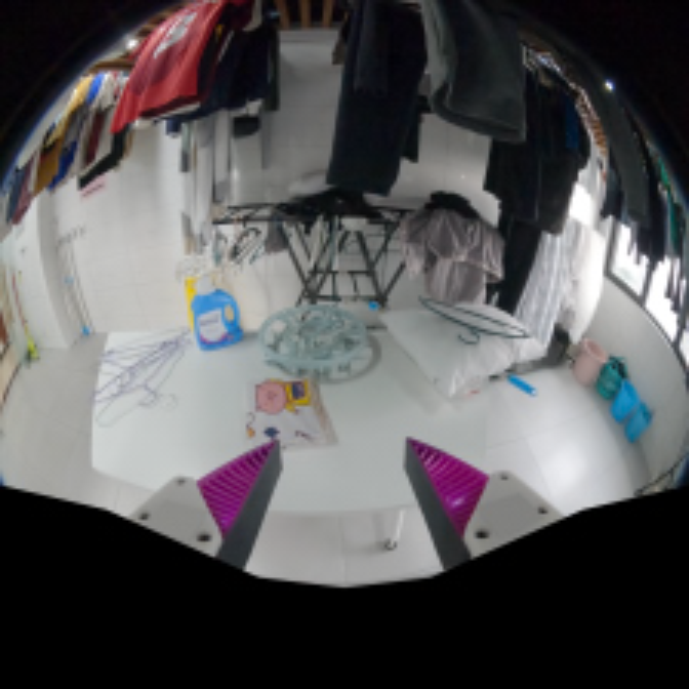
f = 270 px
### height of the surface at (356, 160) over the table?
Its height is 53.5cm.

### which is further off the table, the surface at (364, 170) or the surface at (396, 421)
The surface at (364, 170) is higher.

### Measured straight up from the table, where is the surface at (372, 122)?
It's 61.7cm up.

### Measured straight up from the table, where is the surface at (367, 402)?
It's 0.0cm up.

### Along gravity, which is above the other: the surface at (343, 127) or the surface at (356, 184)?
It's the surface at (343, 127).

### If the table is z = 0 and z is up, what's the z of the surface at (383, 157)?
It's 54.7cm up.

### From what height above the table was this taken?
The camera is at 49.1cm.

